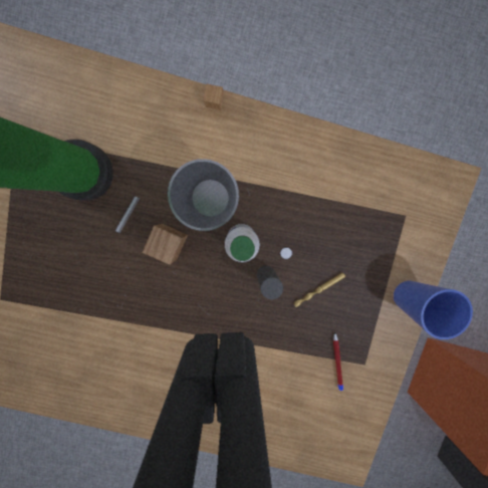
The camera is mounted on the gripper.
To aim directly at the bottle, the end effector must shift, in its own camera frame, up.
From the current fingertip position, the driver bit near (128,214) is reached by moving 6 inches left, 2 inches up and 11 inches forward.
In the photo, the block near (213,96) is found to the left of the gripper.
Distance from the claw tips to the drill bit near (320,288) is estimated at 13 inches.
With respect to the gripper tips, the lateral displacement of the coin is 3 inches right.
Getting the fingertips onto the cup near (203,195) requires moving 2 inches left, 3 inches up and 12 inches forward.
